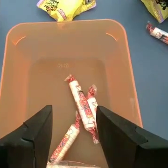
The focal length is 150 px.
How far is the orange bin @ (117, 61) in front of your fingers, counting only the direction they point in inches? Round it.
Answer: 3 inches.
Determine whether the orange bin @ (117, 61) is positioned to the right of the gripper in the frame.
Answer: Yep.
